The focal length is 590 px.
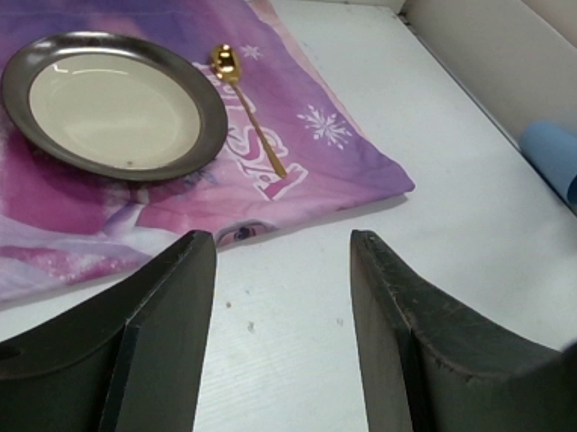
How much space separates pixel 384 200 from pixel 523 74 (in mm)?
410

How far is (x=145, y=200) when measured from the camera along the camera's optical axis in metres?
0.554

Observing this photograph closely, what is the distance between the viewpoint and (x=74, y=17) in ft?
2.240

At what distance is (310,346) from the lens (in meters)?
0.531

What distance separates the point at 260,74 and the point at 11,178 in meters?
0.352

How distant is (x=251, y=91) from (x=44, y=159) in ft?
0.912

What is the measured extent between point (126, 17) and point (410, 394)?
0.735 metres

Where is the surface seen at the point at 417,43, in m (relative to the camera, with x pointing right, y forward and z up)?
(0.224, 1.005, 0.301)

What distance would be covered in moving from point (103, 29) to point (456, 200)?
0.484 meters

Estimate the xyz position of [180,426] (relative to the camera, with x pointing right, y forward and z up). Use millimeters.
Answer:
(-20, 114, -39)

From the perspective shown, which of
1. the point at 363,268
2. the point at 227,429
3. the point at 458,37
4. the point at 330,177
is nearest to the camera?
the point at 363,268

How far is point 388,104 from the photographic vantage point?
2.754 ft

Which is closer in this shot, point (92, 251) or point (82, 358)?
point (82, 358)

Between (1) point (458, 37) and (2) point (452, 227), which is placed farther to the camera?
(1) point (458, 37)

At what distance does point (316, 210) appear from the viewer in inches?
24.51

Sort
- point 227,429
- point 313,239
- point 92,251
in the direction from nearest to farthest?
1. point 227,429
2. point 92,251
3. point 313,239

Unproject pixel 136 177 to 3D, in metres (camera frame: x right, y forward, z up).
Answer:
(-0.137, 0.537, 0.035)

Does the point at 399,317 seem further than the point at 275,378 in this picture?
No

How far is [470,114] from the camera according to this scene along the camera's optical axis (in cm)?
91.5

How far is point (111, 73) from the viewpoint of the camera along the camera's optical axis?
25.09 inches

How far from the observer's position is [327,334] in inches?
21.50

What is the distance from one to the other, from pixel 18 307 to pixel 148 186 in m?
0.164

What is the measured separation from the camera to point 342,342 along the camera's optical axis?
0.546m
